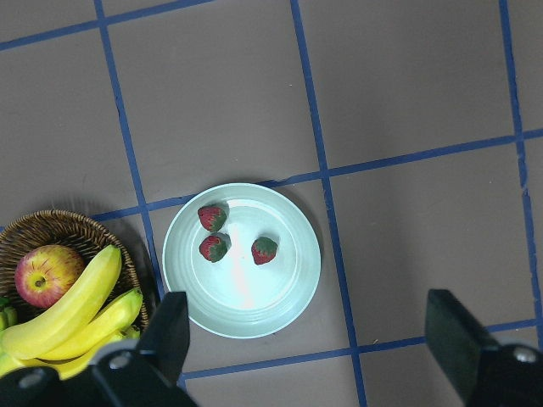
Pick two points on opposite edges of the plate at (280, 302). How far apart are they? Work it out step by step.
Physical span ~ 19.9 cm
Edges: (195, 197), (289, 323)
Span in pixels = sqrt((289 - 195)**2 + (323 - 197)**2) = 157 px
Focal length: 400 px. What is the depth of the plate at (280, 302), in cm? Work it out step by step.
Distance = focal length * physical span / span in pixels = 400 * 19.9 / 157 = 50.7 cm
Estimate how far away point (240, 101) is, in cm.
49.5
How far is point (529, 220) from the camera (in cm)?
49.0
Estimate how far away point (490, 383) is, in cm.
8.7
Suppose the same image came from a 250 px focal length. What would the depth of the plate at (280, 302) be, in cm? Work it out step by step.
Distance = focal length * physical span / span in pixels = 250 * 19.9 / 157 = 31.7 cm
